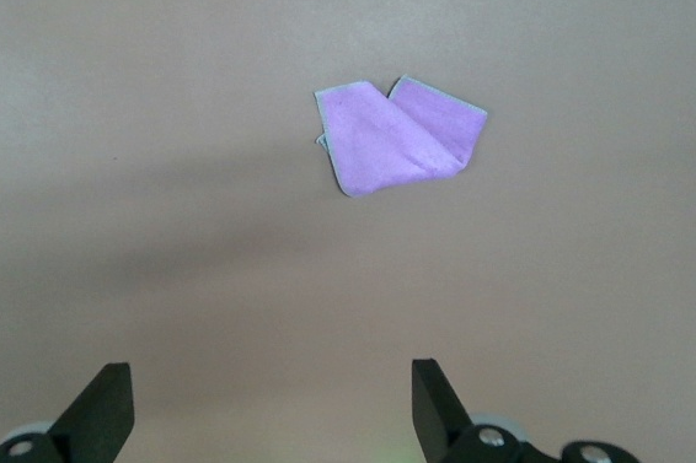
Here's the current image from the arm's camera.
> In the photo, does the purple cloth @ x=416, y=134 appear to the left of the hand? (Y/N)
N.
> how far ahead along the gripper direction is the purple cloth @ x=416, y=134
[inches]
16.1 in in the pointing direction.
